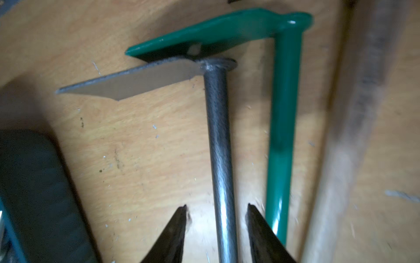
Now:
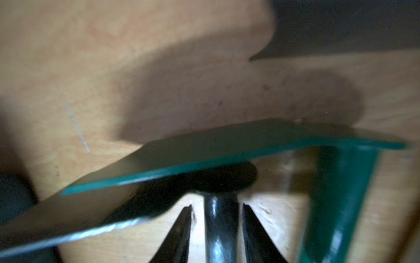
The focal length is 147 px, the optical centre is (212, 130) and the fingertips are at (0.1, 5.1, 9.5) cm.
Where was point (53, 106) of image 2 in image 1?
[81, 66]
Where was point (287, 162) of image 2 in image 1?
[258, 68]
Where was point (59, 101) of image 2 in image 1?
[86, 60]
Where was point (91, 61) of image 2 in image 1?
[115, 23]
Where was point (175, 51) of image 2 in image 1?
[179, 5]
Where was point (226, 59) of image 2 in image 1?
[213, 5]
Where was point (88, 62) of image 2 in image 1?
[113, 25]
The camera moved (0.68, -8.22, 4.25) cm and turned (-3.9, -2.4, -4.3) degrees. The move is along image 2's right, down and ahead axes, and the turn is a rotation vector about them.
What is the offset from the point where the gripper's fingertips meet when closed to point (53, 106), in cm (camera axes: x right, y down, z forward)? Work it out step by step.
In image 1: (81, 66)
Lens distortion: small
Corrected for the turn = (81, 66) rotated by (3.9, 2.4, 4.3) degrees = (93, 47)
Disparity in y = 47 - 106 = -59 px
Pixels from centre = 47 - 130 = -83 px
Depth = (focal length * move down - pixels from centre * move ahead) / disparity = (147 * (-8.22) - (-83) * 4.25) / (-59) = (-1208.34 - (-352.75)) / (-59) = -855.59 / (-59) = 14.5 cm
Right of the camera ≈ -15.7 cm
Down from the camera ≈ -2.2 cm
From the fingertips = (right, down, depth) - fingertips = (-15.7, -2.2, 14.5) - (0.1, 5.1, 9.5) = (-15.8, -7.3, 5.0) cm
Is that point where the fingertips would close? no
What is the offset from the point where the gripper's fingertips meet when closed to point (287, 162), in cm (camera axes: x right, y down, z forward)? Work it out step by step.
In image 1: (258, 68)
Lens distortion: small, but non-square pixels can throw off triangulation
Estimated depth ≈ 9.4 cm
Right of the camera ≈ 4.8 cm
Down from the camera ≈ 1.9 cm
From the fingertips = (right, down, depth) - fingertips = (4.8, 1.9, 9.4) - (0.1, 5.1, 9.5) = (4.7, -3.2, -0.1) cm
Is that point where the fingertips would close? no
